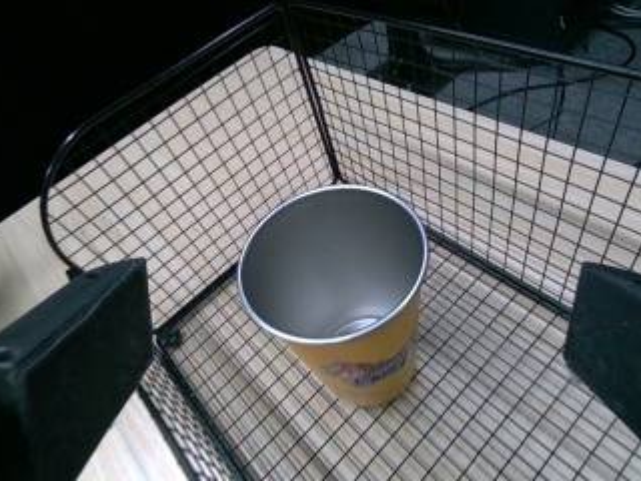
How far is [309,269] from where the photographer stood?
24.9cm

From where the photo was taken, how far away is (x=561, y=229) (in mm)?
308

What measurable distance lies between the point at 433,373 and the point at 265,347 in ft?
0.381

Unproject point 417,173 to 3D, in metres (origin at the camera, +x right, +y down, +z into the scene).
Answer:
(0.082, -0.057, 0.372)

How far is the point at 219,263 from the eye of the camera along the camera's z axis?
0.371 metres

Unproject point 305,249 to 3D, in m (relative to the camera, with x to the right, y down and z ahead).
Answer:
(-0.008, 0.005, 0.239)

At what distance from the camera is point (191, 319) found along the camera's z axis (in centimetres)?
33.8

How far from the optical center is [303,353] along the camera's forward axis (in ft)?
0.602

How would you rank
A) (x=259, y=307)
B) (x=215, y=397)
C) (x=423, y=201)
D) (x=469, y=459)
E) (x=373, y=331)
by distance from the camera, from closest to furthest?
(x=373, y=331), (x=259, y=307), (x=469, y=459), (x=215, y=397), (x=423, y=201)

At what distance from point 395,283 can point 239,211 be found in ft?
0.630

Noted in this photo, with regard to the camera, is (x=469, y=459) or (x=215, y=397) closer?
(x=469, y=459)

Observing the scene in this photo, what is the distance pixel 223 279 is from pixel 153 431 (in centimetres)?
12.2

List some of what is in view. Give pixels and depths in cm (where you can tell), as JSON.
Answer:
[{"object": "cup", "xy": [341, 291], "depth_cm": 27.4}, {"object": "basket", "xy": [493, 151]}]

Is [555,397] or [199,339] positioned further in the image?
[199,339]

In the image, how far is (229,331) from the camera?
1.061ft

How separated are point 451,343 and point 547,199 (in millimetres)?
137

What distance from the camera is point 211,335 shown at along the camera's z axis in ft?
1.065

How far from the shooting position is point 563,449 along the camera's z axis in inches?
8.91
